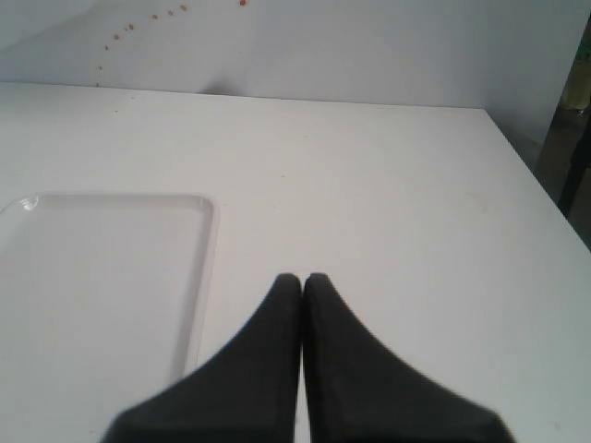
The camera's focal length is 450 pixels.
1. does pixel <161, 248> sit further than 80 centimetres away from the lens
no
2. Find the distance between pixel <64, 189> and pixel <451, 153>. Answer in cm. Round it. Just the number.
47
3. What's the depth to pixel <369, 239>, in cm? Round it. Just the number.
44
